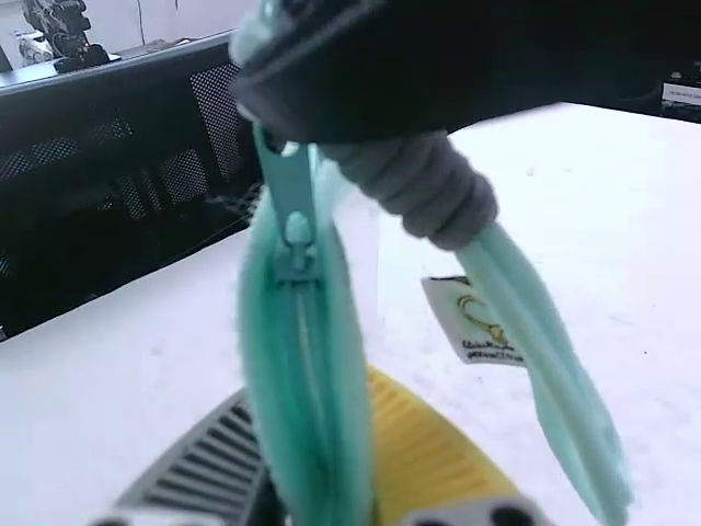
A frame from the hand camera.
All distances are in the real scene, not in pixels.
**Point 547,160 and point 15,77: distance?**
118.9 centimetres

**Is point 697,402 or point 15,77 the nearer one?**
Point 697,402

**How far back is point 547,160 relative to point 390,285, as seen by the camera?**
13.2 centimetres

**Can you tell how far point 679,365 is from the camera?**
30.2 centimetres

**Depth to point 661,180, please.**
47.7 centimetres

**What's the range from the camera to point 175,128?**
56.4 centimetres

